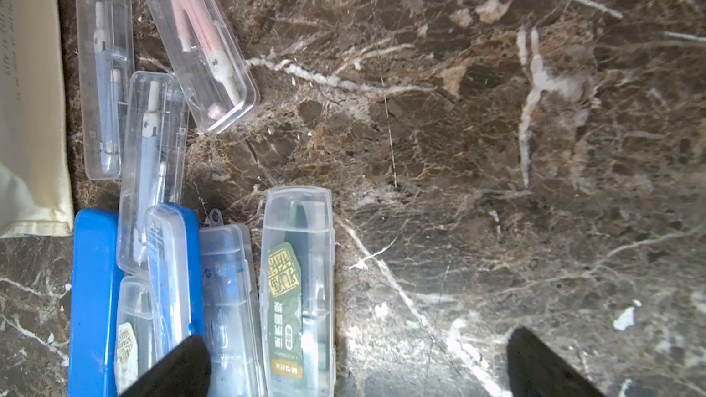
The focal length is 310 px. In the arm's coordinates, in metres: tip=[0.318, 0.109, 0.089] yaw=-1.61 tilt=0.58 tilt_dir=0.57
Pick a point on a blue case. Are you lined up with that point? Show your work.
Blue case: at (98, 275)
Spot straight below the gripper: (408, 272)
Error right in the picture ≈ -0.240 m
Error up in the picture ≈ -0.024 m
Picture right, in the arm's axes = (cos(yaw), sin(yaw)) = (cos(-1.61), sin(-1.61)) = (-0.039, -0.999)
Picture up, in the arm's axes = (-sin(yaw), cos(yaw)) = (0.999, -0.039)
Move = error right × picture right + error up × picture up = -0.240 × (-0.039, -0.999) + (-0.024) × (0.999, -0.039) = (-0.015, 0.241) m
Target = tip + move = (0.318, 0.109) + (-0.015, 0.241) = (0.303, 0.350) m
Length of the move = √((-0.015)² + 0.241²) = 0.241 m
Lined up (within 0.02 m)? 0.241 ≥ 0.02, so no
